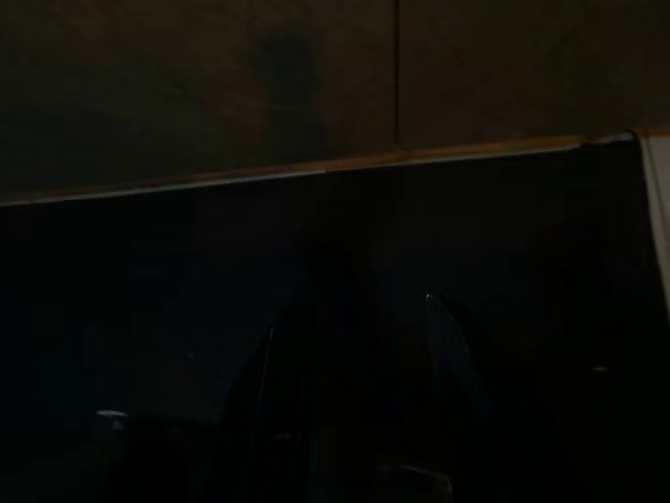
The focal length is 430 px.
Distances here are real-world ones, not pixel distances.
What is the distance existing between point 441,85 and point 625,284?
39.8cm

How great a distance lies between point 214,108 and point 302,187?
263mm

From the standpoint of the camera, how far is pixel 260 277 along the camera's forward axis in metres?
0.690

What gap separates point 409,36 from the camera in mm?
355

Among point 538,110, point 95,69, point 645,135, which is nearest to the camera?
point 95,69

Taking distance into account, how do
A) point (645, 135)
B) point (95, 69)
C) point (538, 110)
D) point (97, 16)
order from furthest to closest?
point (645, 135), point (538, 110), point (95, 69), point (97, 16)

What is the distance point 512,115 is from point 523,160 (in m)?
0.169

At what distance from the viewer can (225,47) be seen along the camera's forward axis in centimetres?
35.9

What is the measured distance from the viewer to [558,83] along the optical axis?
43.1cm

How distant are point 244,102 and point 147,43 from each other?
0.113 metres

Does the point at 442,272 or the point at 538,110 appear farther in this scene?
the point at 442,272

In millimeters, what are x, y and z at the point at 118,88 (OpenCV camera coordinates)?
(-213, -154, 414)

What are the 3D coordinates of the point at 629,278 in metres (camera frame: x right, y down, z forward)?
(0.406, 0.044, 0.589)

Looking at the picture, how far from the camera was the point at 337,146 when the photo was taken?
0.562 m

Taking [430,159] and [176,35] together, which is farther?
[430,159]

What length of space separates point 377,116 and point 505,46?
15.6 cm

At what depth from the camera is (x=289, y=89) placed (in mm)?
425

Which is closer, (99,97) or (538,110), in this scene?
(99,97)

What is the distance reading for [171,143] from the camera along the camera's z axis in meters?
0.533

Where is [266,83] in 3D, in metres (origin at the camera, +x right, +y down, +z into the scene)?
(-0.068, -0.159, 0.413)

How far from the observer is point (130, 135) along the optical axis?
20.10 inches

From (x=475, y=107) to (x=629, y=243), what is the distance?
321 mm

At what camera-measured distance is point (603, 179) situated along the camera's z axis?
619mm
